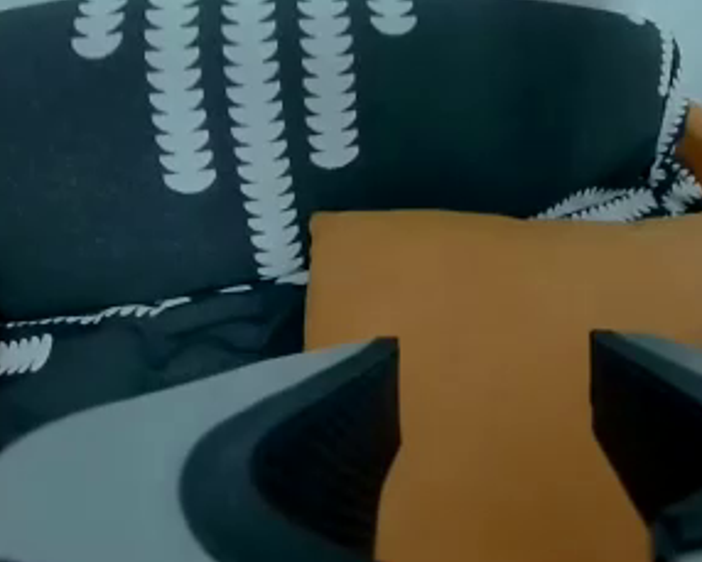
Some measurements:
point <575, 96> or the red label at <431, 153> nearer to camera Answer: I can't answer that: there isn't a red label in the photo.
